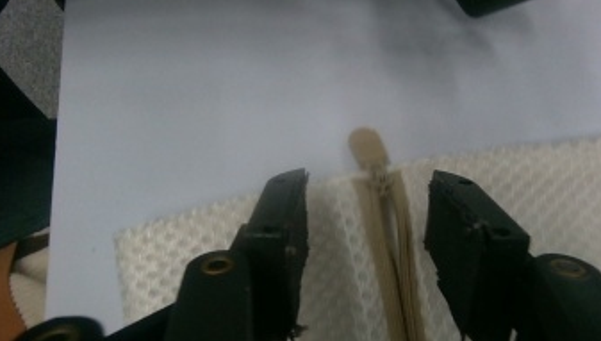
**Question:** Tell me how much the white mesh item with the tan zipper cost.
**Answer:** Can't tell from the photo.

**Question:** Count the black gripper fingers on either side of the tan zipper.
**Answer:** There are two gripper fingers.

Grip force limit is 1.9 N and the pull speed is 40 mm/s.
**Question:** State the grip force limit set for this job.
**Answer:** 1.9 N

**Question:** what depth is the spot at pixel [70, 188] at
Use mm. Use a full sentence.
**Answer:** The camera sees the spot at pixel [70, 188] at a depth of 140 mm.

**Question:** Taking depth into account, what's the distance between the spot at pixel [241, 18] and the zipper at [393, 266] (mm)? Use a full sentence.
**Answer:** Taking depth into account, the spot at pixel [241, 18] and the zipper at [393, 266] are 113 mm apart.

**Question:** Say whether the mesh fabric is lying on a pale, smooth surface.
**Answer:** Yes, the mesh fabric is lying on a pale, smooth surface.

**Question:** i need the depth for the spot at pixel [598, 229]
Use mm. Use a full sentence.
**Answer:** The spot at pixel [598, 229] lies at roughly 115 mm from the camera.

